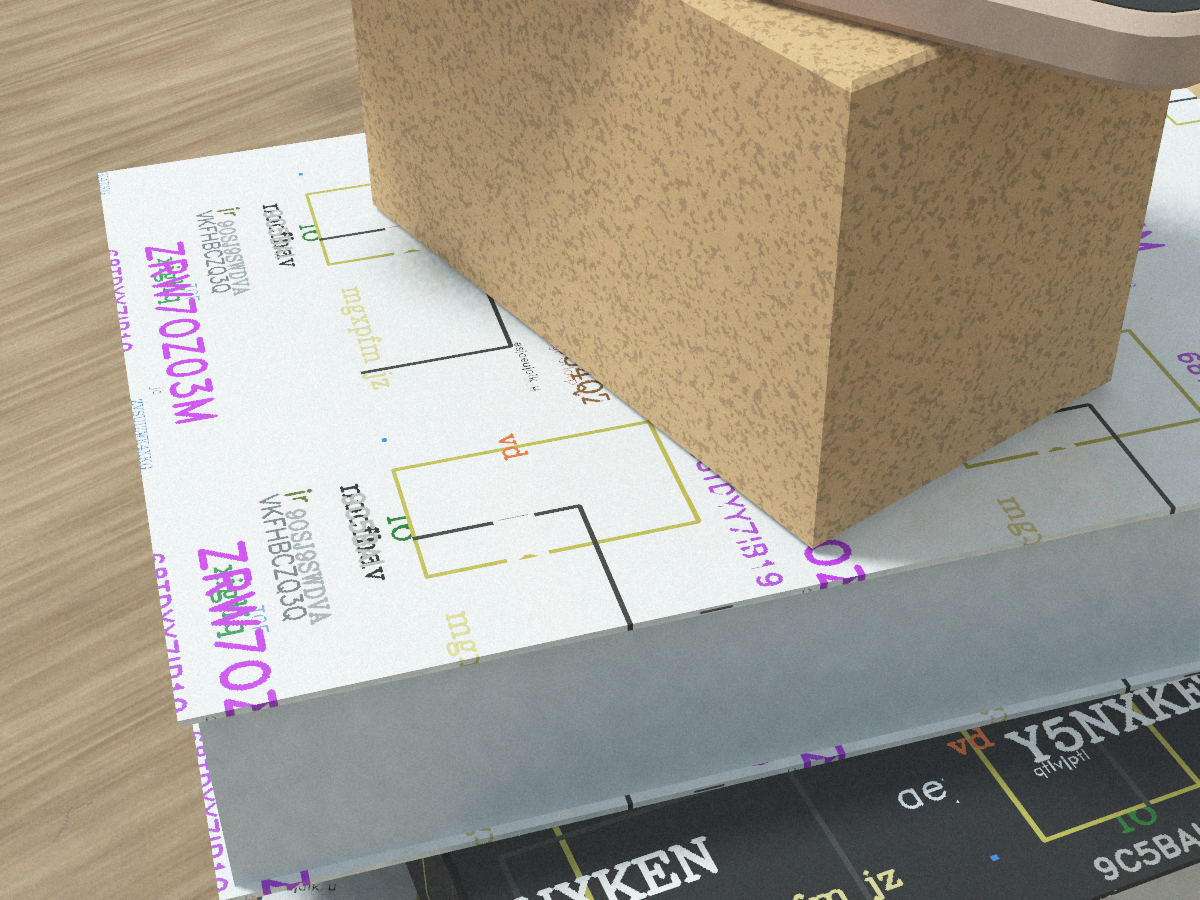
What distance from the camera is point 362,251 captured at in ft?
0.888

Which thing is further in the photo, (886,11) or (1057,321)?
(1057,321)

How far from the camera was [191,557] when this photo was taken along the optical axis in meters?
0.219

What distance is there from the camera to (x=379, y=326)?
0.839 feet

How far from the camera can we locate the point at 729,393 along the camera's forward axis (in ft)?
0.718

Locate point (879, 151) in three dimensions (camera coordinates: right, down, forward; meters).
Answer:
(0.029, -0.031, 0.187)

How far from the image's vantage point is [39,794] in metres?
0.284

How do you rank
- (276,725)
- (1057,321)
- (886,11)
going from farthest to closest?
(1057,321), (276,725), (886,11)

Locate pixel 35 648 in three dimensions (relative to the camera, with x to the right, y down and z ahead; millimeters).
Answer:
(-96, 34, 309)

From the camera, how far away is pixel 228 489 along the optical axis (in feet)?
0.750

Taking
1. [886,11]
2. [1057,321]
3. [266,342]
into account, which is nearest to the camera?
[886,11]

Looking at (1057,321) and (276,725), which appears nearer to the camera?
(276,725)

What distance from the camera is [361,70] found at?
0.866 ft

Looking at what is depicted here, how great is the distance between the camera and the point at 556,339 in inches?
9.79

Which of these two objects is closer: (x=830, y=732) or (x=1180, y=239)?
(x=830, y=732)

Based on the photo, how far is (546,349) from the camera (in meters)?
0.251

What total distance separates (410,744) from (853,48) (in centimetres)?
9.4

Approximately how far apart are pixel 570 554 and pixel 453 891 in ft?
0.147

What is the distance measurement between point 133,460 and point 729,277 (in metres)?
0.175

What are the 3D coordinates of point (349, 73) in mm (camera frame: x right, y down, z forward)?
(-65, -97, 468)

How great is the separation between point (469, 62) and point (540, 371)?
4.2cm

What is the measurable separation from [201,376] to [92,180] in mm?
200

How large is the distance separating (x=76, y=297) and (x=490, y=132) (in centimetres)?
17.9
